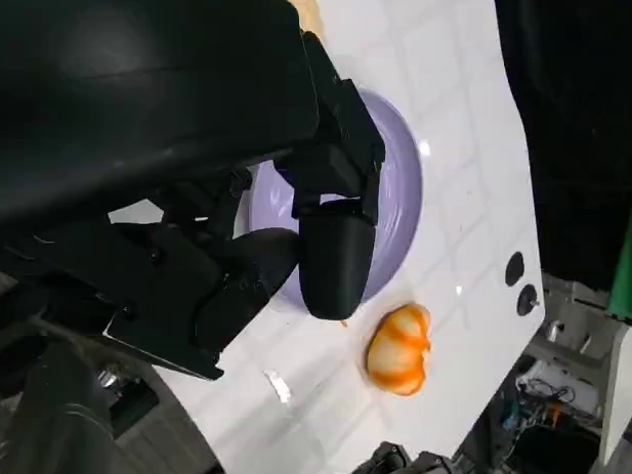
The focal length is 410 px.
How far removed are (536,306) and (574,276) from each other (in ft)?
1.025

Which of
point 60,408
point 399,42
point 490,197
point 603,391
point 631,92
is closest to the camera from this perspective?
point 399,42

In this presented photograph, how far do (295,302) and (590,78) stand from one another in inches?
27.81

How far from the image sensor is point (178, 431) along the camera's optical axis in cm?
114.2

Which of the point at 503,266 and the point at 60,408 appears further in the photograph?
the point at 503,266

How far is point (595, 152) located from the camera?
2.502 feet

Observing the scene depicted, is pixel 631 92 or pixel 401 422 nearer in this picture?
pixel 401 422

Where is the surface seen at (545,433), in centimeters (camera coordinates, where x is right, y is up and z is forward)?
(136.2, -117.5, 233.5)

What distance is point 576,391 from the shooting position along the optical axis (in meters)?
2.163

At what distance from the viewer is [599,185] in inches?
31.12

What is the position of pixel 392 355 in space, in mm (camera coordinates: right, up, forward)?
(82, -128, 431)

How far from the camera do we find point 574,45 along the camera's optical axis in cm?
69.5

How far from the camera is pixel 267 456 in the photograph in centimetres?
38.9

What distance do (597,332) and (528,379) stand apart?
1004 millimetres

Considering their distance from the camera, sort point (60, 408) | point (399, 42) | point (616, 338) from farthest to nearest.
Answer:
point (616, 338) > point (60, 408) > point (399, 42)

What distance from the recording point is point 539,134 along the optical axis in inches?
32.30

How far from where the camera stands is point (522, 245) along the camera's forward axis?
0.641 metres

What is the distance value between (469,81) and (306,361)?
0.368 meters

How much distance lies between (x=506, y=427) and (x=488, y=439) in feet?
0.232

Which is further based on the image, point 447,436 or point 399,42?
point 447,436

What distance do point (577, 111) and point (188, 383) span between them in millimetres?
815

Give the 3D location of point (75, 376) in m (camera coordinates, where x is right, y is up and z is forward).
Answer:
(-0.335, -0.195, 0.562)

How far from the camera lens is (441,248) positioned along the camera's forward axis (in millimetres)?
501
